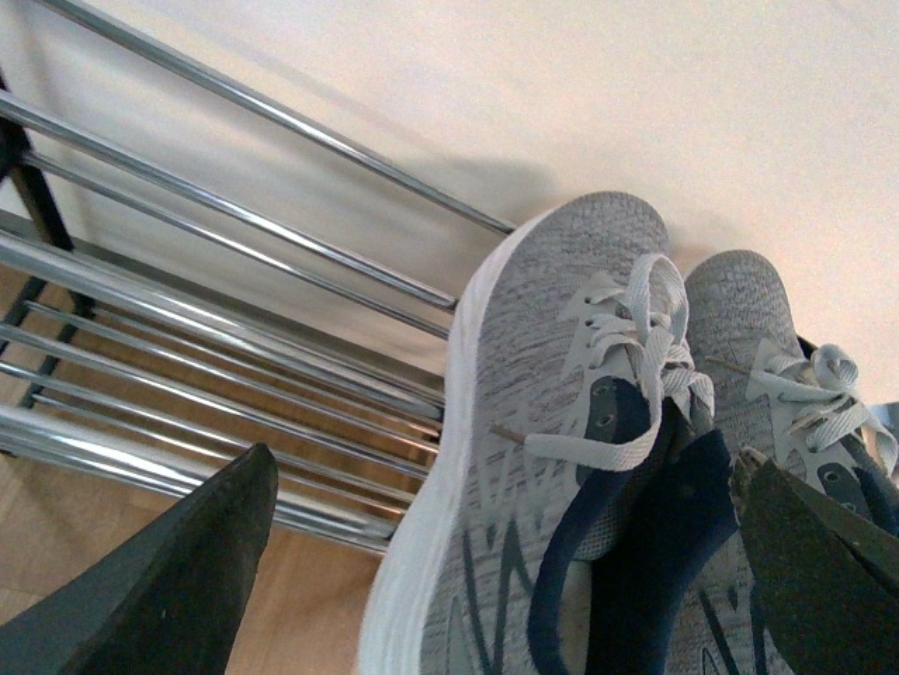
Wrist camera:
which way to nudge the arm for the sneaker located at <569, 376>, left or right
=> right
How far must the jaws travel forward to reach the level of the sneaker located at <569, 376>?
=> about 96 mm
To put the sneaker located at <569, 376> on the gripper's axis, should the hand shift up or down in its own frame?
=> down
